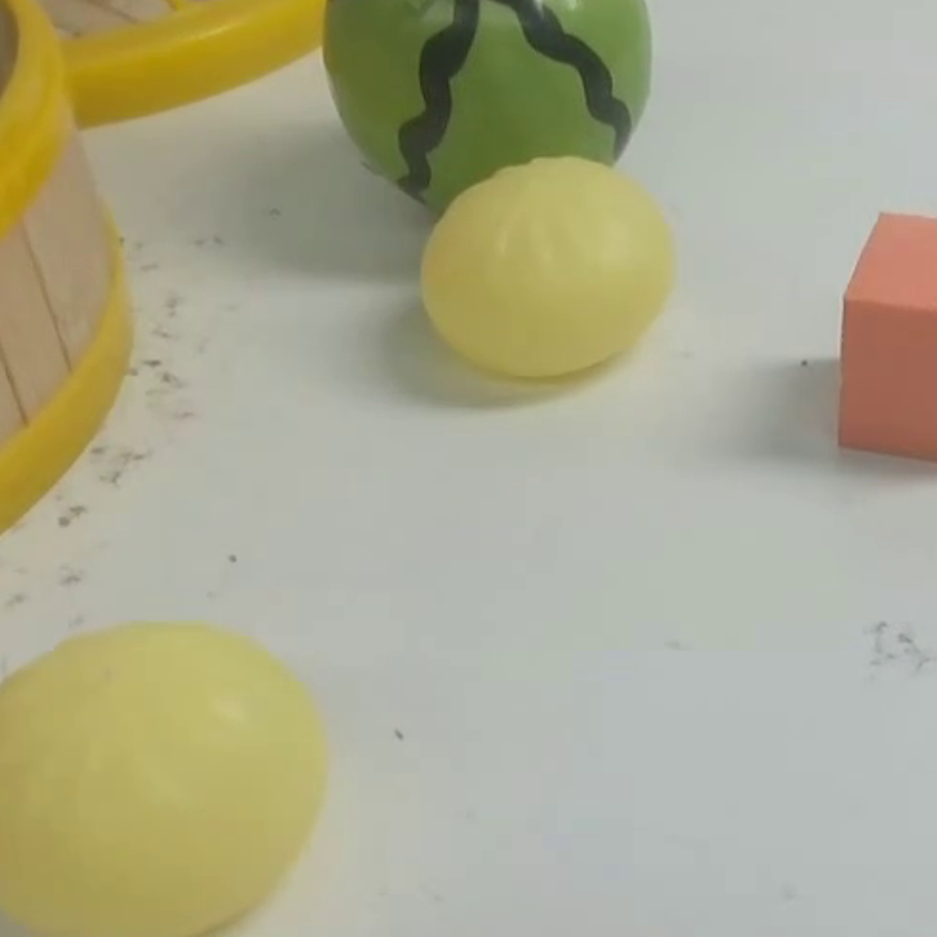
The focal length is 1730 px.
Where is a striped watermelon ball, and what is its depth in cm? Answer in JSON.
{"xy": [485, 39], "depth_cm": 36.5}
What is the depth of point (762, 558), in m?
0.327
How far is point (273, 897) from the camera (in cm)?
27.4
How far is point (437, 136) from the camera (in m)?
0.377
